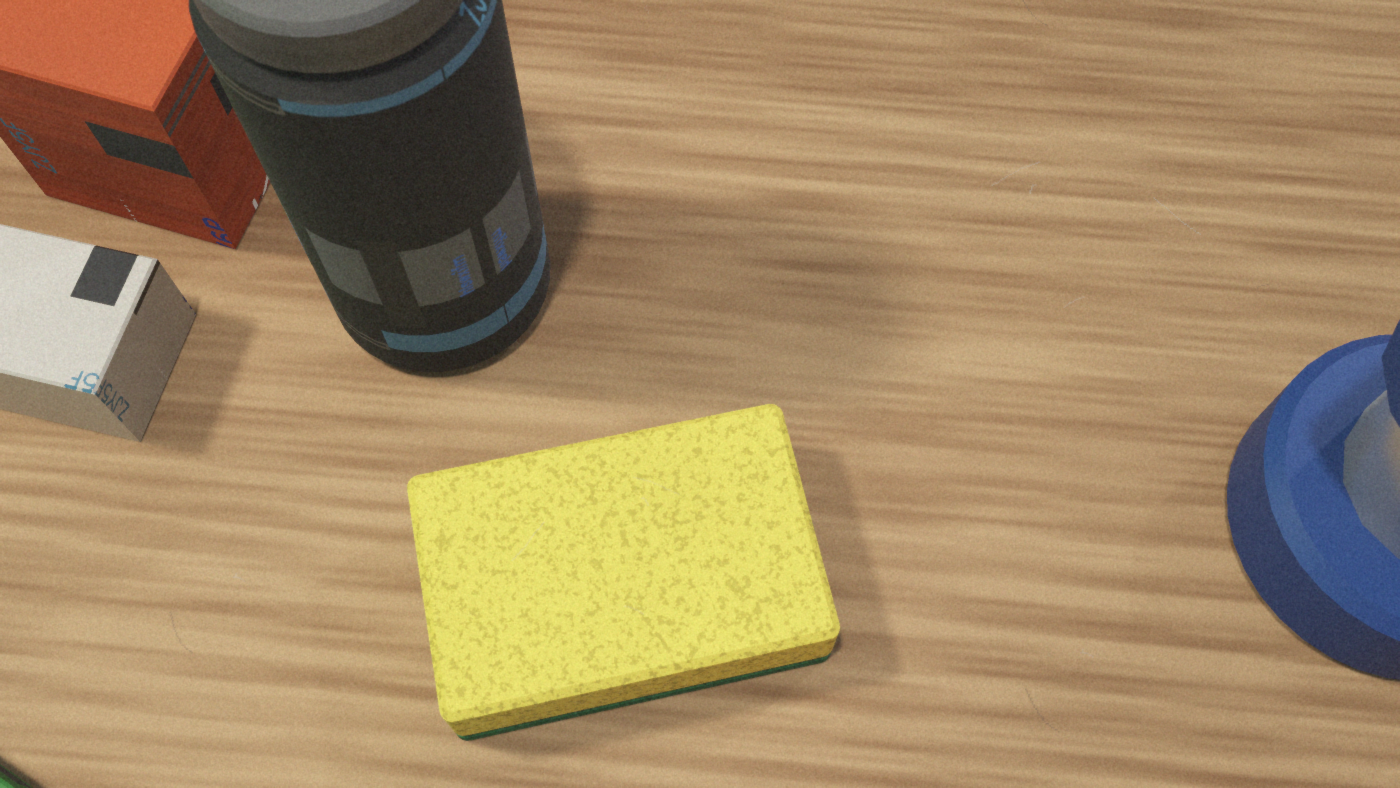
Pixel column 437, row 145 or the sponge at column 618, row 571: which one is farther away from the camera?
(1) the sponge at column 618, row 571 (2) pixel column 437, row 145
(1)
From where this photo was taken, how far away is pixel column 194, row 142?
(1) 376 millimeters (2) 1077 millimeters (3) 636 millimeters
(1)
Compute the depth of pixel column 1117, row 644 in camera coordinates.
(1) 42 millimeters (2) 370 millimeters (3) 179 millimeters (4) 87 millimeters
(2)
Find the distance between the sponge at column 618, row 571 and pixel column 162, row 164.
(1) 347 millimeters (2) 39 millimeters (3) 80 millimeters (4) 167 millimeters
(4)
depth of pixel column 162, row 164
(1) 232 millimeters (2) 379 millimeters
(2)
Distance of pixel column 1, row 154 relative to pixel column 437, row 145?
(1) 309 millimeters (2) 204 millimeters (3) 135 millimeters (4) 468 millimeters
(2)
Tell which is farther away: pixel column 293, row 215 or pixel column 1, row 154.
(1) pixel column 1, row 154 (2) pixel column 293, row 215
(1)
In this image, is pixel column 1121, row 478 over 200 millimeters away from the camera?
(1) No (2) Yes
(2)
